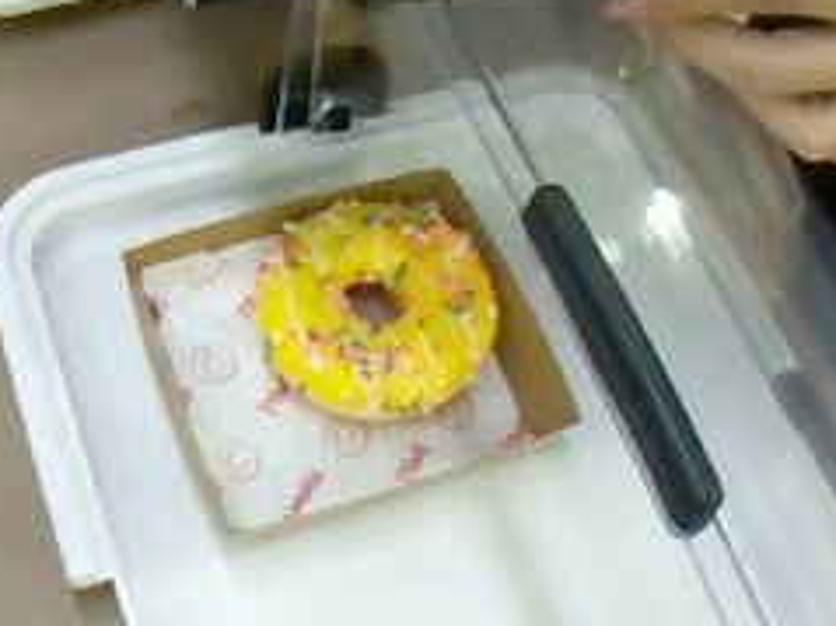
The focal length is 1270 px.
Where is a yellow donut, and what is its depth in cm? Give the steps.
Pixel: (379, 309)
Endpoints: (260, 311), (494, 311)
Apparent size = 494 - 260 = 234 px
Real size ≈ 9.1 cm
Distance = focal length · real size / apparent size = 1270 · 9.1 / 234 = 49.4 cm
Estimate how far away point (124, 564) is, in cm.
45.6
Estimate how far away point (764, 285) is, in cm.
34.4
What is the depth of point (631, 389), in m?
0.29
